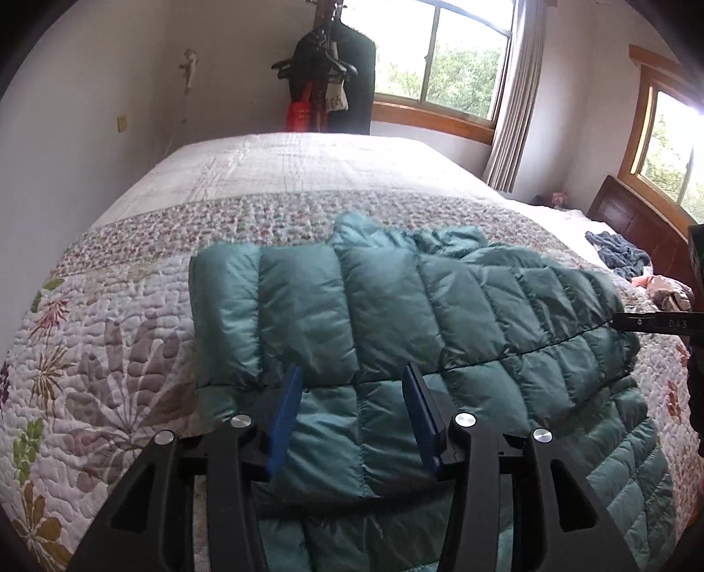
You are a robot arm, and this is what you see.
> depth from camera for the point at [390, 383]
0.144 meters.
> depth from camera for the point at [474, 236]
0.314 meters.
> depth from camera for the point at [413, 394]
0.094 meters.
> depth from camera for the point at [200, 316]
0.146 meters.
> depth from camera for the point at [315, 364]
0.142 meters.
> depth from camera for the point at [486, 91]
1.525 meters.
